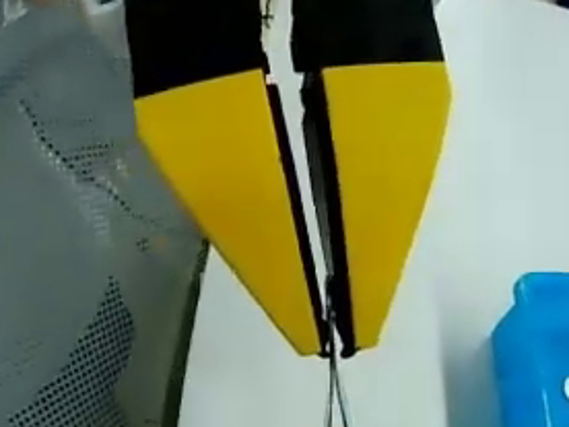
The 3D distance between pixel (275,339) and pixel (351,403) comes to 5.1 cm.
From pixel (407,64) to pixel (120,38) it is 4.7 cm.
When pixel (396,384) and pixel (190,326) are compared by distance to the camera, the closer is pixel (396,384).
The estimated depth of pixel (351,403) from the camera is 19.4 cm.
